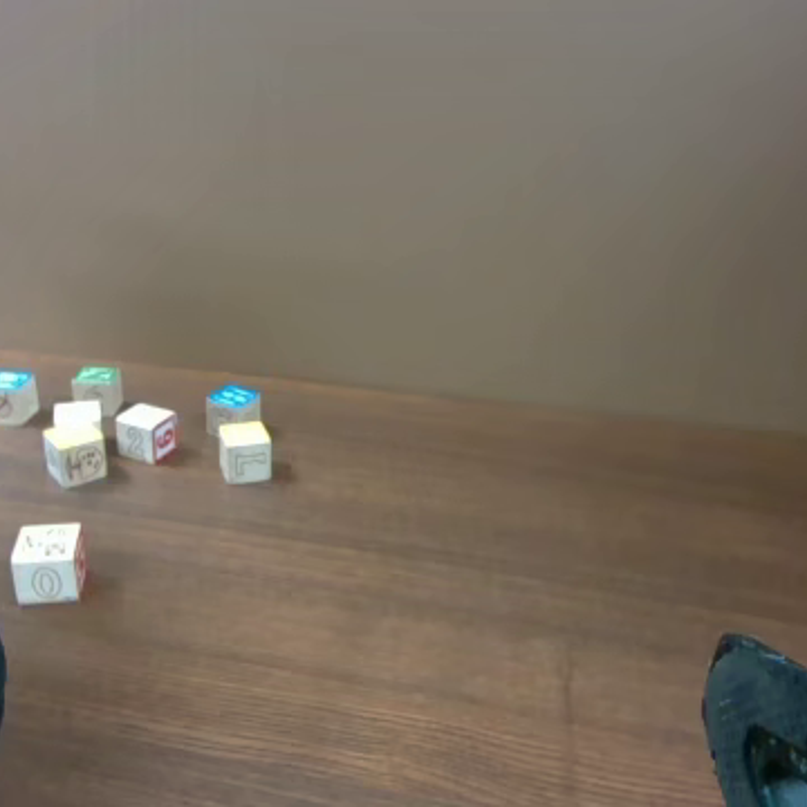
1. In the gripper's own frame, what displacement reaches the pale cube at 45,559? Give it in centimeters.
15.5 to the left / 14.9 down / 22.1 forward
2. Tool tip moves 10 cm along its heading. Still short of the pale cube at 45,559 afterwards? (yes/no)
Yes.
